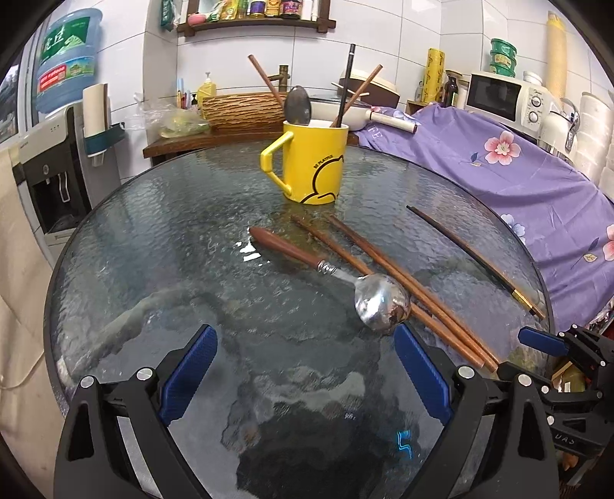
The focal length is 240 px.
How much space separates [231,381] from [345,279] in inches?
4.67

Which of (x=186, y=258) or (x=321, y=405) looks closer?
(x=321, y=405)

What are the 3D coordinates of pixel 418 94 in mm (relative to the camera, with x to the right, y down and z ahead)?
(672, -984, 1039)

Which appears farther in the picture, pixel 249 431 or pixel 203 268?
pixel 203 268

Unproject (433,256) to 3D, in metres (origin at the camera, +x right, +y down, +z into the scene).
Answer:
(0.144, -0.002, 0.240)

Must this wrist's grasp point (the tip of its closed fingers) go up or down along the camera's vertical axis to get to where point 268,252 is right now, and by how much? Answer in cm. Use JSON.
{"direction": "up", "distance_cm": 4.1}

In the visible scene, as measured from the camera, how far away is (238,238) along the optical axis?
0.796ft

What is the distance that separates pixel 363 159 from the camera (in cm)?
52.0

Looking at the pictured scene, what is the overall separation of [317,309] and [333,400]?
7.3 cm

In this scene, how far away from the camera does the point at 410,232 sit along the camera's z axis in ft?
0.908

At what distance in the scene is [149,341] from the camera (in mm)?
140

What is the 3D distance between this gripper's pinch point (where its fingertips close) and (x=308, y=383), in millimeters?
43

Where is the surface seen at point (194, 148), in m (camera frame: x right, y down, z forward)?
(-0.390, -0.381, 0.686)

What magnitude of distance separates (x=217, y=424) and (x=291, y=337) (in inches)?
3.09

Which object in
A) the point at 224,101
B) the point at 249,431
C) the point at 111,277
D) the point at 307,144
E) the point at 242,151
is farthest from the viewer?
the point at 224,101

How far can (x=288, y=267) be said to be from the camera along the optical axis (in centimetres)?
21.2

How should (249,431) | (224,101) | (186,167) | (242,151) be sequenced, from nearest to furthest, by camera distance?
(249,431) < (186,167) < (242,151) < (224,101)

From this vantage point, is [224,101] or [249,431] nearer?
[249,431]

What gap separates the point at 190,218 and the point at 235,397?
226mm

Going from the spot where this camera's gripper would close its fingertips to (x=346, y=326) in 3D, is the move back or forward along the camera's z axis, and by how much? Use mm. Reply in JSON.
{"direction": "forward", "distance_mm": 37}

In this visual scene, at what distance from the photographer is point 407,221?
0.974 ft

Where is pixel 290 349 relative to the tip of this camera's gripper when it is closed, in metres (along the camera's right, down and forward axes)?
(-0.011, 0.027, 0.020)

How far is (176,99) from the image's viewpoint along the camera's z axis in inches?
33.33

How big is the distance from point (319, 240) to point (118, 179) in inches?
37.79

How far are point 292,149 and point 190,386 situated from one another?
268 millimetres

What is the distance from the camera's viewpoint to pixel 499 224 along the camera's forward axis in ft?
1.114

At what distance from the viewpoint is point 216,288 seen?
187mm
